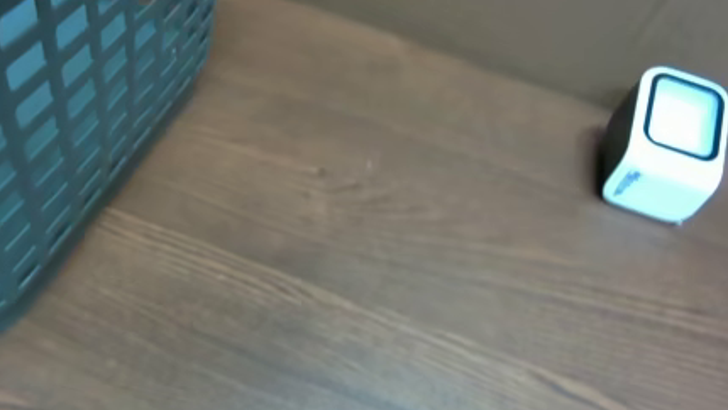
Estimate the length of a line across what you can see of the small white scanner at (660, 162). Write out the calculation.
Physical size ≈ 14.1 cm
Opposite edges: (644, 213), (690, 73)
Apparent size = √((690 - 644)² + (213 - 73)²) = 147 px
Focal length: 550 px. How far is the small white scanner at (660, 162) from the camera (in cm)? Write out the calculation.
Depth = focal length × physical size / apparent size = 550 × 14.1 / 147 = 52.8 cm
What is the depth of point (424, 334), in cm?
41.8
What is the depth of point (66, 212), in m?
0.352
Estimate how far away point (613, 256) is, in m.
0.498
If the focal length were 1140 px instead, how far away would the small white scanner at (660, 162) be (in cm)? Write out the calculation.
Depth = focal length × physical size / apparent size = 1140 × 14.1 / 147 = 109.3 cm
